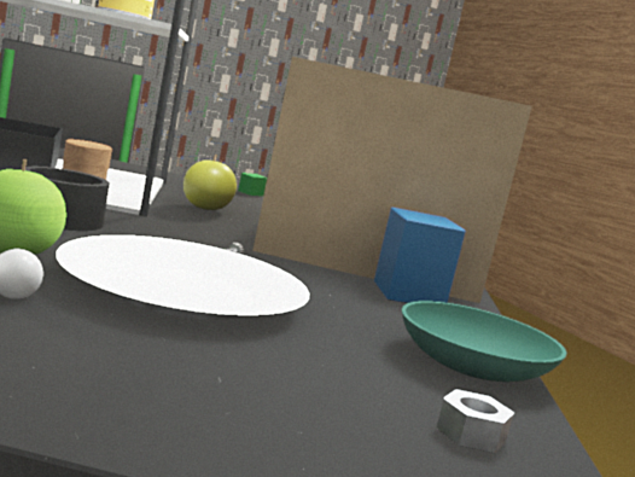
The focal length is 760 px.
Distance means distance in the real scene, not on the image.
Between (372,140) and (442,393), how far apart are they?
35.7cm

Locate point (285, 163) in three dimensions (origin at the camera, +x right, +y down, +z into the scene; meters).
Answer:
(-0.035, -0.083, 0.837)

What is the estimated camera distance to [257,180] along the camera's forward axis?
1267mm

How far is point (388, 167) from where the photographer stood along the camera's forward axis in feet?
2.714

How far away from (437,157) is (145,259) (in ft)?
1.094

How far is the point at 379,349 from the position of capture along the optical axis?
60.6 cm

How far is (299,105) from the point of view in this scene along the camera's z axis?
82.4 cm

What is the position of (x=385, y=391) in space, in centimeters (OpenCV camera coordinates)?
(4.7, 10.5, 51.9)

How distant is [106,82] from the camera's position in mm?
2309

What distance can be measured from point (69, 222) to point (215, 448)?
445 millimetres

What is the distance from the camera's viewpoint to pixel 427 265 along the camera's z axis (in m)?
0.766

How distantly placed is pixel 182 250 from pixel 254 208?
0.427 meters

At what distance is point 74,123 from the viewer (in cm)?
229.6

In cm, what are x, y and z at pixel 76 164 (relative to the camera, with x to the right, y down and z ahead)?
(-29.6, -9.0, 91.7)

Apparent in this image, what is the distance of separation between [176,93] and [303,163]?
40.6 centimetres

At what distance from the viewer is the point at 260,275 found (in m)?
0.698

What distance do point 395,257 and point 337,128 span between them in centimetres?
16.2

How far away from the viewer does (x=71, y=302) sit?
55.6 centimetres
